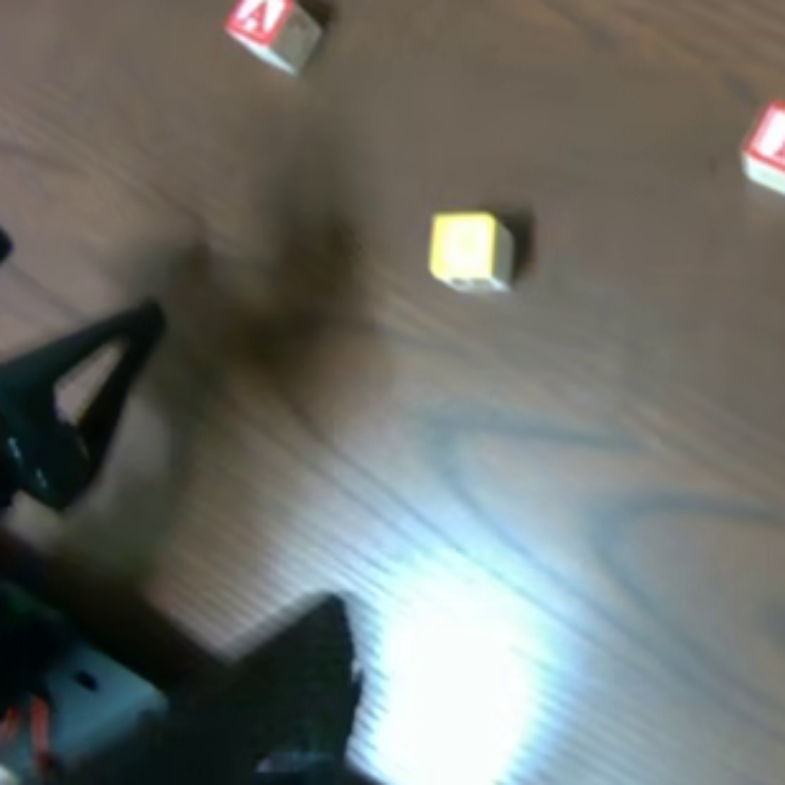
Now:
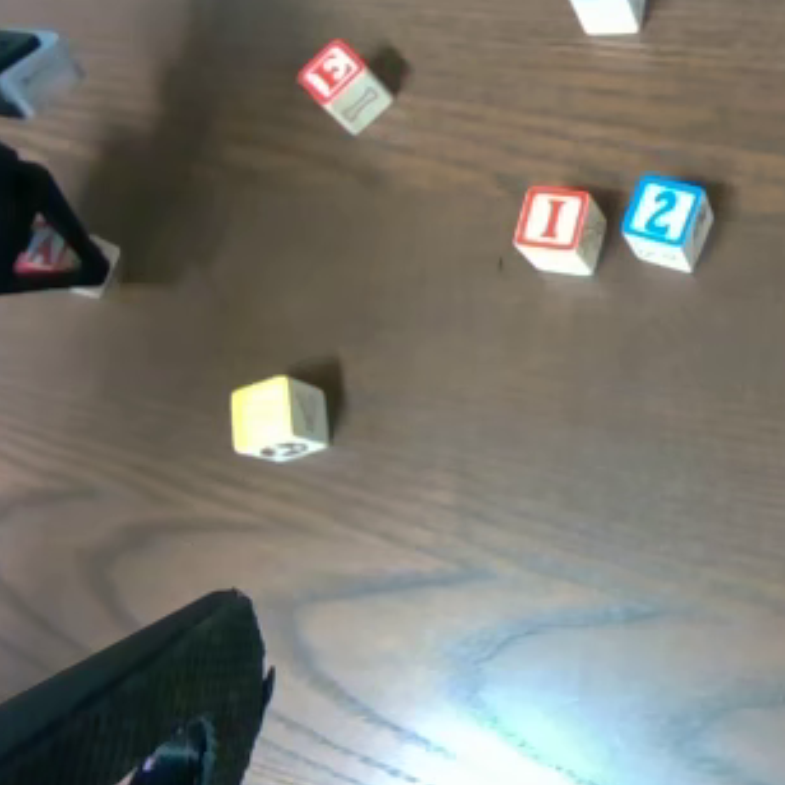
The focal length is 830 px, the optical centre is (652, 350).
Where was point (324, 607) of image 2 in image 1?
[482, 437]
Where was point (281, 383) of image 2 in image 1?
[487, 222]
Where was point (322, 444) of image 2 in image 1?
[504, 286]
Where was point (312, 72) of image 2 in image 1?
out of view
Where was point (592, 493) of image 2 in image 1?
[753, 401]
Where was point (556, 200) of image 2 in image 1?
out of view
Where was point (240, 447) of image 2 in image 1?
[435, 270]
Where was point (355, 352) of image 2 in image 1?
[549, 207]
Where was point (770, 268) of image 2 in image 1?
out of view
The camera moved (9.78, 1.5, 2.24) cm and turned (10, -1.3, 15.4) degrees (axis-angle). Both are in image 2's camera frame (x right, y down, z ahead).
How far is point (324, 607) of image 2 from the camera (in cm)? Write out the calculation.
In image 1: (482, 437)
Lens distortion: small
Without the rotation = (482, 437) rotated by (-10, 1.3, -15.4) degrees = (545, 627)
Shift in x = 545 - 324 = 221 px
Pixels from centre = 545 - 652 = -107 px
Depth = (focal length · move right - pixels from centre · move ahead) / shift = (830 · 9.78 - (-107) · 2.24) / 221 = (8117.4 - (-239.68)) / 221 = 8357.08 / 221 = 37.8 cm
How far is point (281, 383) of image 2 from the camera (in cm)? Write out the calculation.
In image 1: (487, 222)
Lens distortion: small
Without the rotation = (487, 222) rotated by (-10, 1.3, -15.4) degrees = (499, 412)
Shift in x = 499 - 281 = 218 px
Pixels from centre = 499 - 652 = -153 px
Depth = (focal length · move right - pixels from centre · move ahead) / shift = (830 · 9.78 - (-153) · 2.24) / 218 = (8117.4 - (-342.72)) / 218 = 8460.12 / 218 = 38.8 cm
